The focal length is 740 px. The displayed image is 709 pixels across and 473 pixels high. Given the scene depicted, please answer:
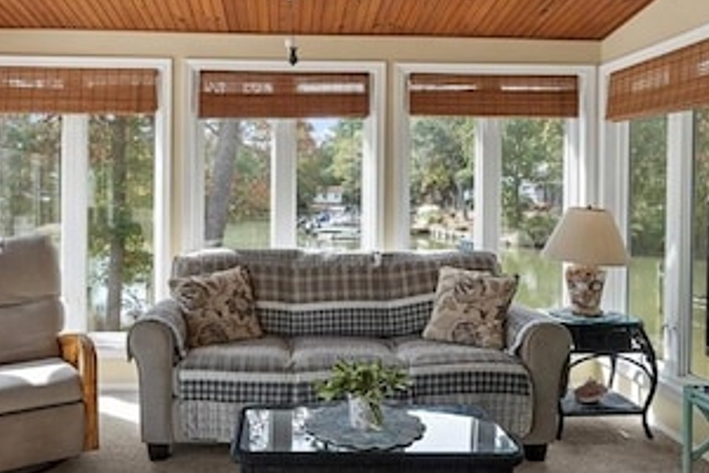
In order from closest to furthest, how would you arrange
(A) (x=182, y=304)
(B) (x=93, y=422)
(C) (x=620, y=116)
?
1. (B) (x=93, y=422)
2. (A) (x=182, y=304)
3. (C) (x=620, y=116)

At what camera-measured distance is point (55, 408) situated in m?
3.26

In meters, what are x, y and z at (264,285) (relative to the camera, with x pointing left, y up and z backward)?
(0.54, -0.29, -4.35)

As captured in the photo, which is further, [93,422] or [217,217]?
[217,217]

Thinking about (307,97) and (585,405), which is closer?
(585,405)

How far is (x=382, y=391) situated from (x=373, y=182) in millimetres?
2346

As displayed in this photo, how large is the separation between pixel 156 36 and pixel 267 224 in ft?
4.68

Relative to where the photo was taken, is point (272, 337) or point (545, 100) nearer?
point (272, 337)

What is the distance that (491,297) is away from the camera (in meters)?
4.10

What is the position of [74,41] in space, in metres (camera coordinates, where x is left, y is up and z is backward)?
(1.82, 1.26, -4.59)

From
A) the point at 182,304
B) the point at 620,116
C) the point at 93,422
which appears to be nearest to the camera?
the point at 93,422

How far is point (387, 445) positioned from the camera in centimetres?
254

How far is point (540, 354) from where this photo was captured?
370cm

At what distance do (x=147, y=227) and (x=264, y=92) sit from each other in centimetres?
118

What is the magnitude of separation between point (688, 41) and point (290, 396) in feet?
8.93

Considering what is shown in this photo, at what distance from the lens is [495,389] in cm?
364

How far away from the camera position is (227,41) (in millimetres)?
4697

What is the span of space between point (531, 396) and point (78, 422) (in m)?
2.14

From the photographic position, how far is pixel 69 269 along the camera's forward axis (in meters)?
4.75

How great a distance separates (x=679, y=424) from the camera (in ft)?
13.6

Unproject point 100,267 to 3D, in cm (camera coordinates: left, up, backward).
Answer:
(170, -20, -479)

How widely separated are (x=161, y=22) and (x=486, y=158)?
2.31m

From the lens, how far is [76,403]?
10.9ft
